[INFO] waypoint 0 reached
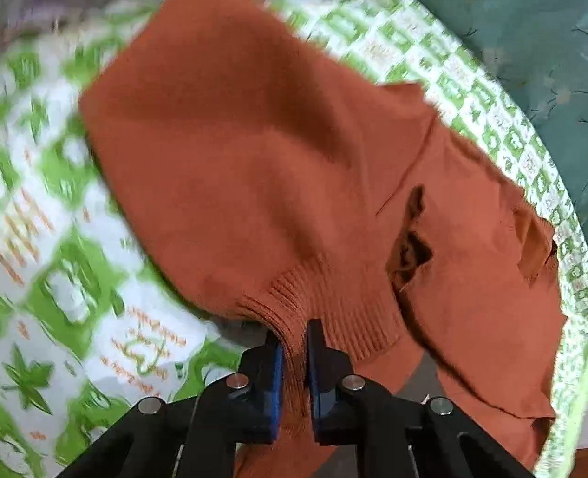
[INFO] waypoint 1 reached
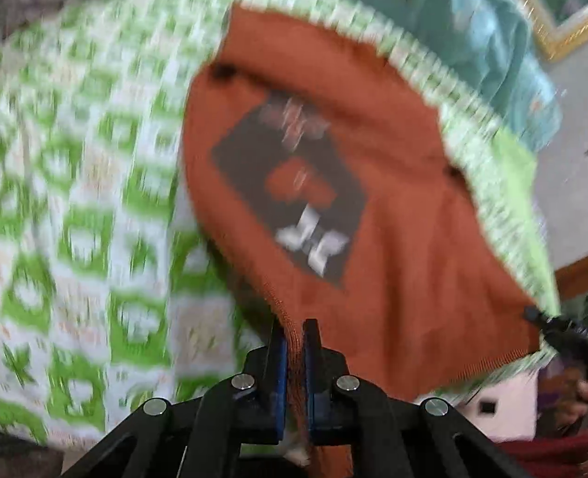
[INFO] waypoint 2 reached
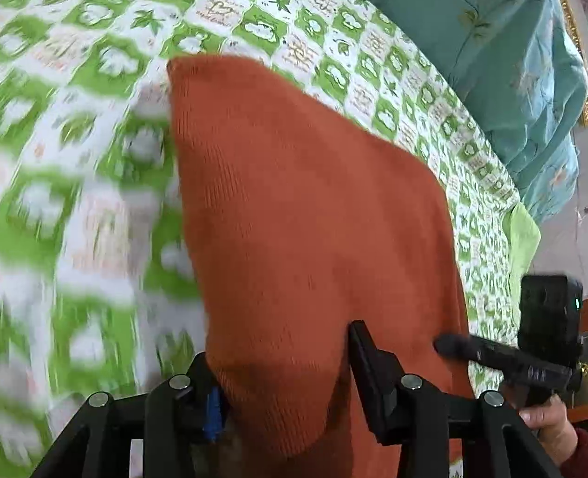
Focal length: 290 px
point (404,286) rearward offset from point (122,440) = 11.4 centimetres.
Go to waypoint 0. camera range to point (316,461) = 11.7 centimetres.
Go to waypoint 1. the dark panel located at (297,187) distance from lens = 24.7 centimetres.
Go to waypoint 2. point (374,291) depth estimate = 14.4 centimetres.
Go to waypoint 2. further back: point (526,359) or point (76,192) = Point (526,359).
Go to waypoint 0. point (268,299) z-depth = 11.9 centimetres.
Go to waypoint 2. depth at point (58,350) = 7.7 centimetres.
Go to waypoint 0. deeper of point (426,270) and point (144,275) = Point (426,270).
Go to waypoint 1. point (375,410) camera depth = 6.2 centimetres.
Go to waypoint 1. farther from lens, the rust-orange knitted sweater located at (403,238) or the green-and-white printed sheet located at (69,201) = The rust-orange knitted sweater.
